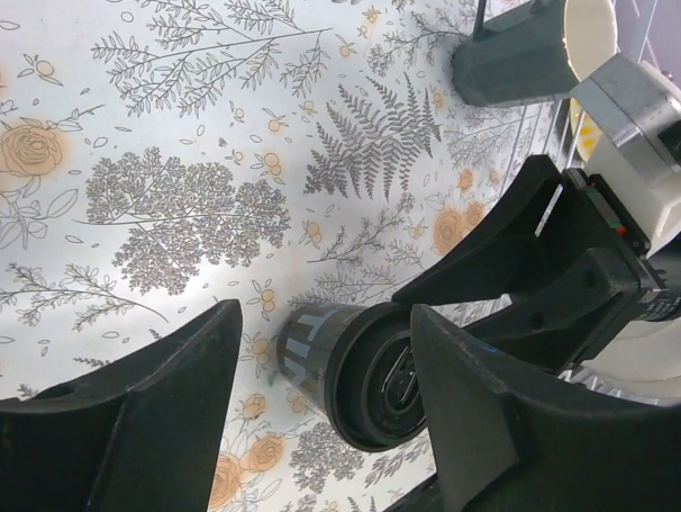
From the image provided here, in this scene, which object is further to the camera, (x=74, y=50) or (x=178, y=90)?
(x=178, y=90)

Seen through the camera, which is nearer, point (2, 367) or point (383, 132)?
point (2, 367)

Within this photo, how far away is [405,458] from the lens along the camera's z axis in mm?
415

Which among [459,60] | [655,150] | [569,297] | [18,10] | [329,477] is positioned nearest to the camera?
[655,150]

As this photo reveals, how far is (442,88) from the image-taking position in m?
0.407

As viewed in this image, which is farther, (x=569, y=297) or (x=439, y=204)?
(x=439, y=204)

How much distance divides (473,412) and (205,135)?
250 mm

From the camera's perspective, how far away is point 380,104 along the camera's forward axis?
36.6 centimetres

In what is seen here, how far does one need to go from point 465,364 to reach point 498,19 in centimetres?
36.3

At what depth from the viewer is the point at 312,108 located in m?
0.328

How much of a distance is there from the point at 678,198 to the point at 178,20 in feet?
0.914

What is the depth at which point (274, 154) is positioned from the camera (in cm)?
31.2

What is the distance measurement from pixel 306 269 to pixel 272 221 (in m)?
0.046

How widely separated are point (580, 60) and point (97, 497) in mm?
441

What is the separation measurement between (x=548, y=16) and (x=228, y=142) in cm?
24.8

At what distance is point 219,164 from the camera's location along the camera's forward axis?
0.948 ft

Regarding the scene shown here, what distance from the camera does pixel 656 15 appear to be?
1.965 feet

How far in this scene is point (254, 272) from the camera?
12.18 inches

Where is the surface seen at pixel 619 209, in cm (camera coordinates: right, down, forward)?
(13.0, -2.1, 20.6)

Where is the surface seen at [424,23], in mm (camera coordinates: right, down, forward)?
(73, -204, 388)

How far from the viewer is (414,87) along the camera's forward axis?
38.6cm

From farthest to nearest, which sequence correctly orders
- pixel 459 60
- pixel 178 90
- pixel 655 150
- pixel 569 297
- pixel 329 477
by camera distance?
1. pixel 459 60
2. pixel 329 477
3. pixel 178 90
4. pixel 569 297
5. pixel 655 150

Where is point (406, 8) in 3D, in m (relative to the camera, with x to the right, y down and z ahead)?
(0.056, -0.210, 0.375)
